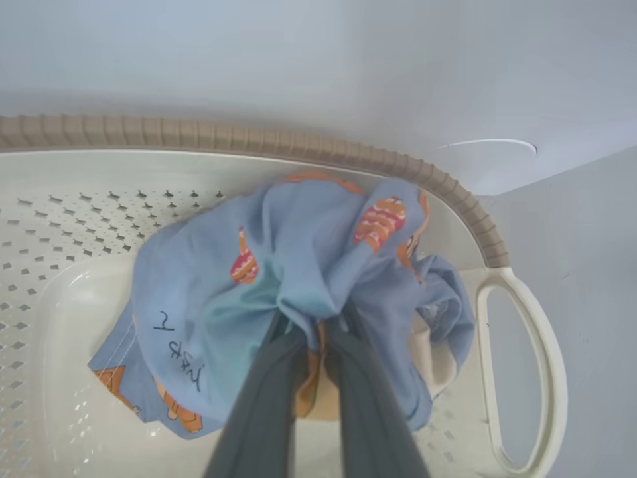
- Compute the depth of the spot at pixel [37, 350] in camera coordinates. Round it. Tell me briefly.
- The depth is 22cm.
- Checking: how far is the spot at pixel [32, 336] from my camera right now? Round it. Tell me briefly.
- 21cm from the camera.
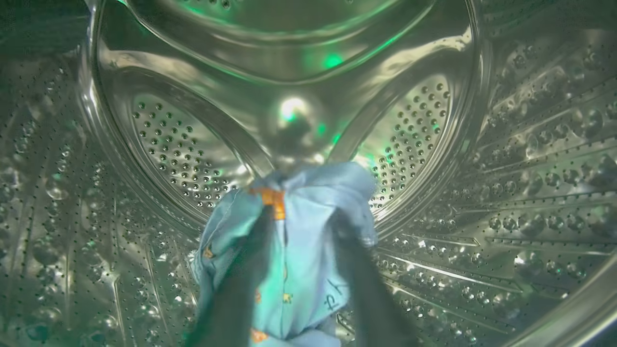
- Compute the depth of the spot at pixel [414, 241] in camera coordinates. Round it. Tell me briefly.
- The depth is 36cm.
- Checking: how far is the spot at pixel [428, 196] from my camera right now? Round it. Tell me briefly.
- 36cm from the camera.
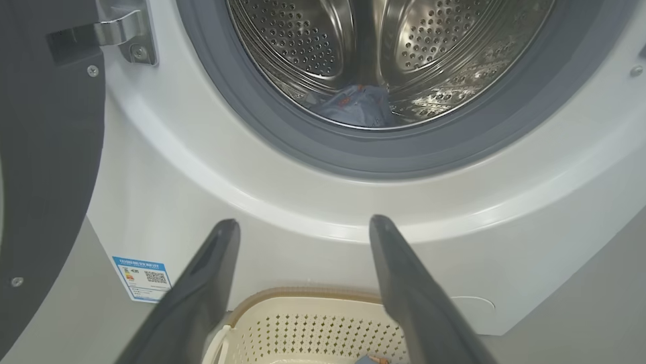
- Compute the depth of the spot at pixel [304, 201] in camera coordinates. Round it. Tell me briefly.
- The depth is 36cm.
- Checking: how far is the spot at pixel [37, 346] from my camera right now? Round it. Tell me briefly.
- 43cm from the camera.
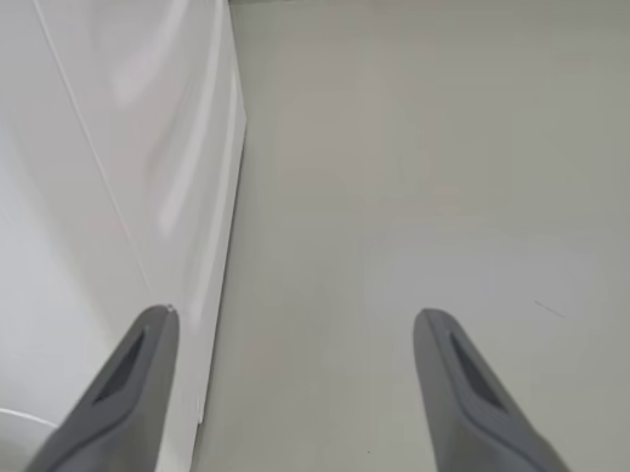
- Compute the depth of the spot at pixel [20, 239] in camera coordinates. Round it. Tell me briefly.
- The depth is 21cm.
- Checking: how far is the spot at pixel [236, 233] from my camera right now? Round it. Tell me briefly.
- 57cm from the camera.
